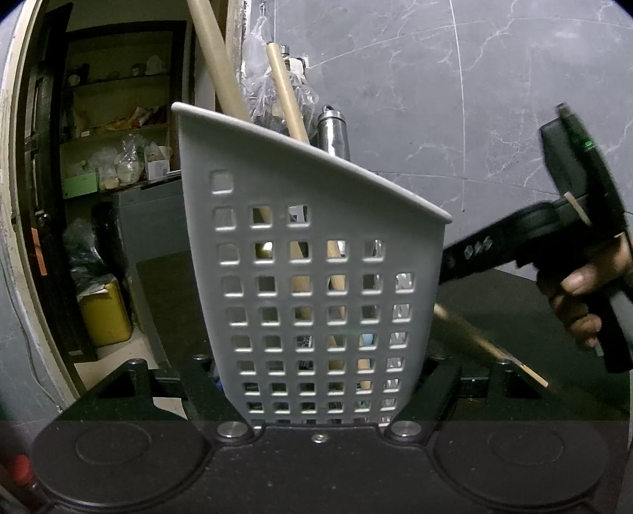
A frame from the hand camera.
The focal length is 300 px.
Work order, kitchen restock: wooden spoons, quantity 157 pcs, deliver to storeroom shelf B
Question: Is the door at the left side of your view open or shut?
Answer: Open

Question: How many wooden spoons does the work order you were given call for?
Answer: 157 pcs

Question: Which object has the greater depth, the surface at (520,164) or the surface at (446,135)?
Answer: The surface at (446,135)

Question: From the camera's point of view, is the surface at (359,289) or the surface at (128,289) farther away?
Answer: The surface at (128,289)

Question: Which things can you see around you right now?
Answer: A grey perforated holder with wooden sticks and a metallic cylinder in it, a hand on a black device, a marbled grey wall, a doorway, shelves with items and a yellow container.

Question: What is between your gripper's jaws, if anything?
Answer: A grey perforated utensil holder

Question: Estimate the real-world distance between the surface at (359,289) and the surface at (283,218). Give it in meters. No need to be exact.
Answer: About 0.03 m

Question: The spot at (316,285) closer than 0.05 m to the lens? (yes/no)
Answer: No

